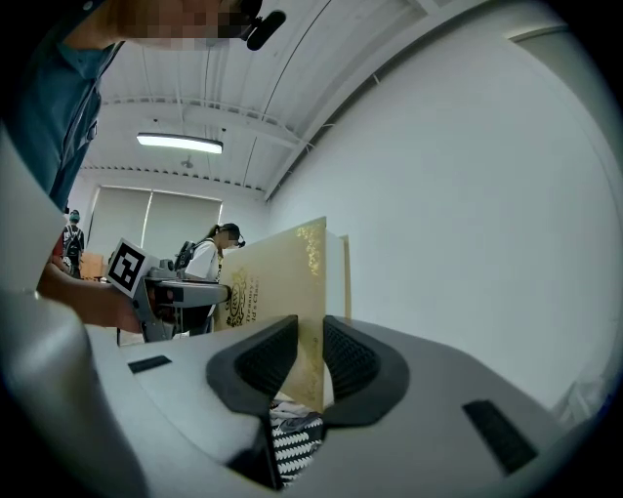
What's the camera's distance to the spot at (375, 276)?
About 79 cm from the camera.
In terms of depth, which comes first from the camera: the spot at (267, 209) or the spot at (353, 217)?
The spot at (353, 217), it seems.
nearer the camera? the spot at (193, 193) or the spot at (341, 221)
The spot at (341, 221), it seems.
